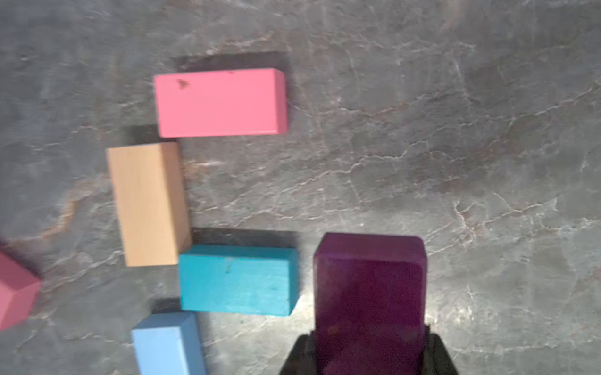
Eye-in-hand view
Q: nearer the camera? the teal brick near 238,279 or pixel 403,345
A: Pixel 403,345
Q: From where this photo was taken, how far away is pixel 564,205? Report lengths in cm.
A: Approximately 13.9 cm
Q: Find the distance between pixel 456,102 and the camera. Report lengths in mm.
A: Approximately 146 mm
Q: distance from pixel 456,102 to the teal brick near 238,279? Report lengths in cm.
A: Approximately 14.0 cm
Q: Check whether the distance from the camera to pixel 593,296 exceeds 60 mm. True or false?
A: True
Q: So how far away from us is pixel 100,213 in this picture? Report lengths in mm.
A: Approximately 209 mm
